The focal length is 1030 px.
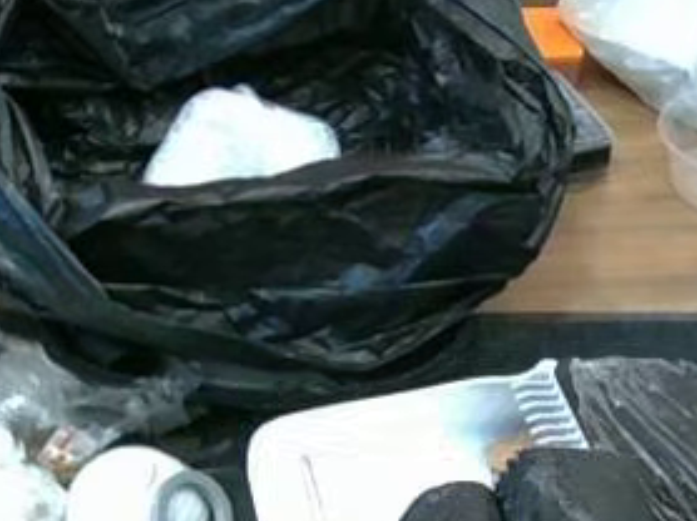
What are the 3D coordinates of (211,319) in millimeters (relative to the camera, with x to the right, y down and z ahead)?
(-99, 44, 767)

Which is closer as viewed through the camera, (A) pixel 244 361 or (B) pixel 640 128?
(A) pixel 244 361

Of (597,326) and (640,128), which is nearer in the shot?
(597,326)

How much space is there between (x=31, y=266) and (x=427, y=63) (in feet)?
1.178

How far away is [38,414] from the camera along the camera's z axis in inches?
30.39

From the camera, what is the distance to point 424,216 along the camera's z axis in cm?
74.8

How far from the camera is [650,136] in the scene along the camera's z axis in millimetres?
1117

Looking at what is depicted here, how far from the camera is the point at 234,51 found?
3.032 ft

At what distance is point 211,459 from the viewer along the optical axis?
791 mm

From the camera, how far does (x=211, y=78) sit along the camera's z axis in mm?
947

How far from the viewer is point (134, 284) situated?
75.8 cm

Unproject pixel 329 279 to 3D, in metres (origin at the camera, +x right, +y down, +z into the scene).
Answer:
(-0.012, 0.015, 0.777)

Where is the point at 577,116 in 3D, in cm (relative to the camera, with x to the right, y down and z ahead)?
(24.4, -15.2, 107.1)

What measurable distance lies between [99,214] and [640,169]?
598mm

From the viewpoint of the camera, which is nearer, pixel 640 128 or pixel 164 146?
pixel 164 146

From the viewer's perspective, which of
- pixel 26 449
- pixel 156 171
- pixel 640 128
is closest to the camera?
pixel 26 449

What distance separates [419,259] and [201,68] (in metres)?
0.303

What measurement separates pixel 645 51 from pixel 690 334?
39.3 centimetres

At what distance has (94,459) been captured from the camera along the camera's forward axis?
75.1 centimetres

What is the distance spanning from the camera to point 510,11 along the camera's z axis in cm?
81.9

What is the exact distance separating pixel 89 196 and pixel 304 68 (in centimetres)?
28.6

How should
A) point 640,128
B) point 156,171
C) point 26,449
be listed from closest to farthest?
point 26,449
point 156,171
point 640,128

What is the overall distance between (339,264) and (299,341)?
0.068 m
